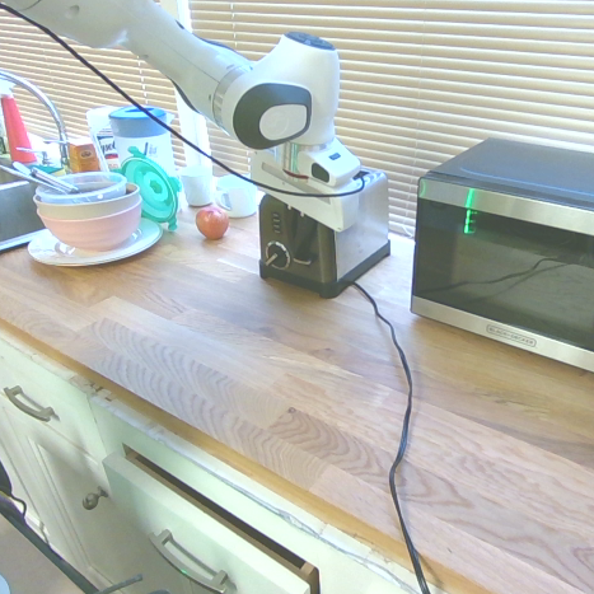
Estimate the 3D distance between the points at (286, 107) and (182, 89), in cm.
15.3
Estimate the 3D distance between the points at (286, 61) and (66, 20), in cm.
24.8
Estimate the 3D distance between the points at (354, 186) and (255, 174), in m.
0.188
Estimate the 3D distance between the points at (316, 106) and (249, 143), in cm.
10.4
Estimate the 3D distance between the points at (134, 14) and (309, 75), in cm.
22.3
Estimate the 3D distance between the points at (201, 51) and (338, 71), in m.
0.175
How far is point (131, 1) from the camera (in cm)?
44.8
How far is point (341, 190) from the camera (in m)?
0.713
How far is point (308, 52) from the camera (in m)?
0.621
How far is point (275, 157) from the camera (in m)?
0.770
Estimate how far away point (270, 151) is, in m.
0.773
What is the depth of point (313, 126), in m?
0.681
